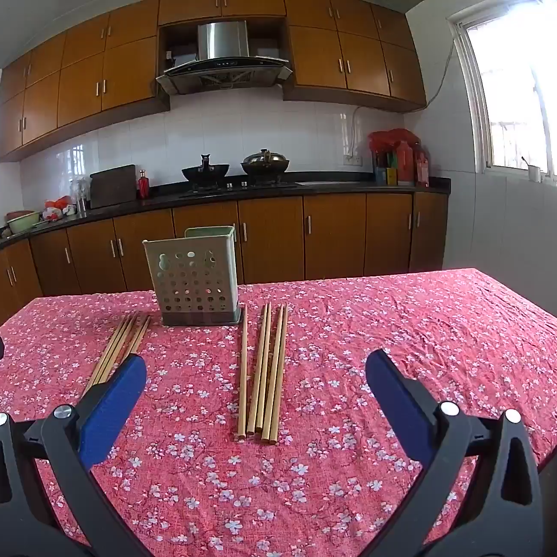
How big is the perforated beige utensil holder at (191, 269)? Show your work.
Physical size: about 15.5 cm
Opposite edges: (188, 229), (195, 324)
Apparent size = sqrt((195 - 188)^2 + (324 - 229)^2) = 95 px
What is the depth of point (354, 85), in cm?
139.7
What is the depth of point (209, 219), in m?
1.469
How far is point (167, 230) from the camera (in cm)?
146.4
